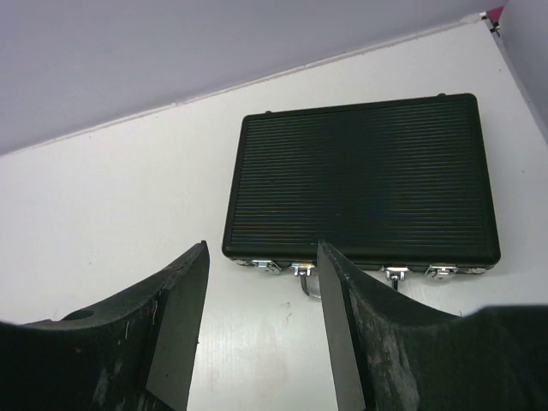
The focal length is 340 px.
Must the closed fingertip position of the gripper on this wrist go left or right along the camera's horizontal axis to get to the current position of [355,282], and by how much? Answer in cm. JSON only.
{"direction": "right", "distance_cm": 2.9}

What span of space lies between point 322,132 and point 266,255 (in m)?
0.171

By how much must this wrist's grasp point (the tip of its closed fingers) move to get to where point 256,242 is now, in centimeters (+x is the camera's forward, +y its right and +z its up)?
(24.4, -1.7, -2.2)

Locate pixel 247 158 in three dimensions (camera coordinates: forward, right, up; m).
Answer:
(0.444, -0.039, 0.064)

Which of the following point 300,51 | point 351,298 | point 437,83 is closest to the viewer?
point 351,298

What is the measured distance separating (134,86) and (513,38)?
1.952 ft

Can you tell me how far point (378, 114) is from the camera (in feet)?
1.363

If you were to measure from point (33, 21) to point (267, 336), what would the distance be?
0.528m

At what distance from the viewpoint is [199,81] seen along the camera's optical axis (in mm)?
585

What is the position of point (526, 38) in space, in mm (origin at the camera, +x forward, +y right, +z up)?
(449, 337, 227)

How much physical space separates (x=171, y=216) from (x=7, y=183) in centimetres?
41.1

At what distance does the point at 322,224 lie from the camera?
38.0 cm

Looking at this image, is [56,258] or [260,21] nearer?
[260,21]

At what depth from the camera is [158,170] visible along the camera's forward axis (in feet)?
1.851

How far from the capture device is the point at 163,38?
0.501 m

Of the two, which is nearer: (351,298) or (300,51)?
(351,298)

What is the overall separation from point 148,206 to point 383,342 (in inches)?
20.88

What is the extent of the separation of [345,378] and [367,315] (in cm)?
3.3

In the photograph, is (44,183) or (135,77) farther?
(44,183)

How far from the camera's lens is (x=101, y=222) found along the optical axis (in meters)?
0.557

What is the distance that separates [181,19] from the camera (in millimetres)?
477

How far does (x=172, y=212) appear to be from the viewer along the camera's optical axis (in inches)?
20.59

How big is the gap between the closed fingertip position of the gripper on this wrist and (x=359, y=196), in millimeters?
255

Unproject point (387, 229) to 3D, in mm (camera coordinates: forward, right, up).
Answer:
(359, 119, -23)

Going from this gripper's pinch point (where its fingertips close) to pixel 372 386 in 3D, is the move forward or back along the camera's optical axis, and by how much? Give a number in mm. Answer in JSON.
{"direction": "back", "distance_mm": 78}

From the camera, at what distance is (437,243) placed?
1.109ft

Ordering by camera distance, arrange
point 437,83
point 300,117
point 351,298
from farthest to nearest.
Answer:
point 437,83, point 300,117, point 351,298
